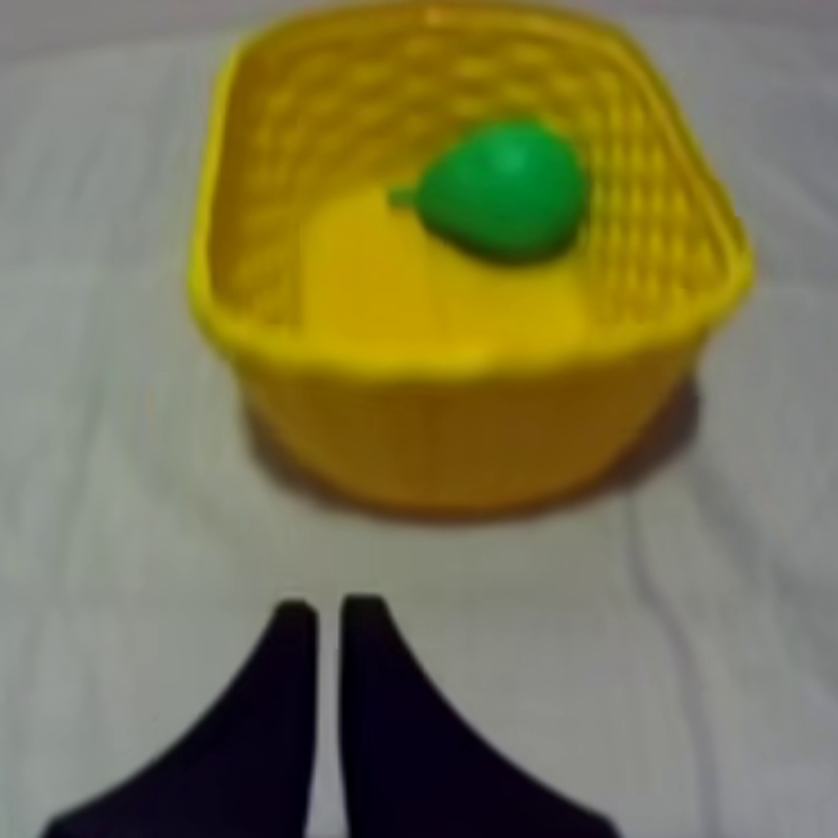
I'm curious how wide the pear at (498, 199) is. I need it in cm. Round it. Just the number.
7
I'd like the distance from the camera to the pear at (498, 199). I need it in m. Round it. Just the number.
0.38
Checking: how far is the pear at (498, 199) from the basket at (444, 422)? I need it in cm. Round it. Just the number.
16
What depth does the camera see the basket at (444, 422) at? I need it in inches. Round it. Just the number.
10
